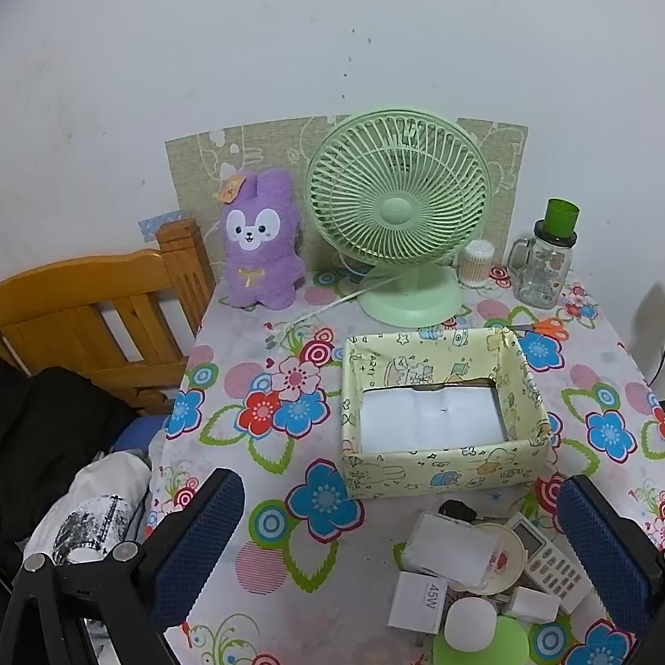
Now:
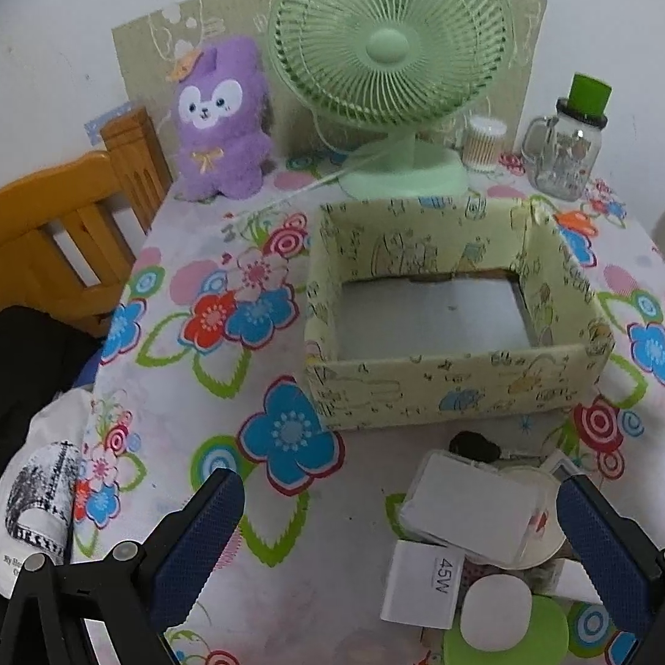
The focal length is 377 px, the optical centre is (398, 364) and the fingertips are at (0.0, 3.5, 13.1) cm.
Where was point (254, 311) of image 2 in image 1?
[295, 408]
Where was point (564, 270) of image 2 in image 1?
[523, 383]
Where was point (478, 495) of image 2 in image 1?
[457, 542]
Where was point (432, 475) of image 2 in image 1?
[425, 528]
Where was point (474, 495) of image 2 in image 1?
[454, 542]
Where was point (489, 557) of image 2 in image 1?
[465, 584]
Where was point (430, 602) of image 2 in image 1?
[422, 614]
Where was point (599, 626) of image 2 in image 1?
[555, 643]
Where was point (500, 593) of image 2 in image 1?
[473, 609]
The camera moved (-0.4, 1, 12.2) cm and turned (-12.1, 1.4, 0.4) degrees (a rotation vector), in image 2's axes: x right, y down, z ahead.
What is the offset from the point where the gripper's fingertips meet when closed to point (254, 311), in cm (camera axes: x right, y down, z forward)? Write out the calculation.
In image 1: (295, 408)
Lens distortion: too large to triangulate
Depth ≈ 33.8 cm
Right of the camera ≈ -13.7 cm
Down from the camera ≈ -5.1 cm
From the fingertips = (right, down, depth) - fingertips = (-13.7, -5.1, 33.8) - (0.0, 3.5, 13.1) = (-13.7, -8.6, 20.7) cm
Would the fingertips close on that exact spot? no
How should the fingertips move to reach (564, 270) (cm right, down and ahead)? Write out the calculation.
In image 1: (523, 383)
Lens distortion: too large to triangulate
Depth ≈ 26.6 cm
Right of the camera ≈ 12.9 cm
Down from the camera ≈ -7.3 cm
From the fingertips = (right, down, depth) - fingertips = (12.9, -7.3, 26.6) - (0.0, 3.5, 13.1) = (12.9, -10.8, 13.5) cm
Would the fingertips close on that exact spot? no
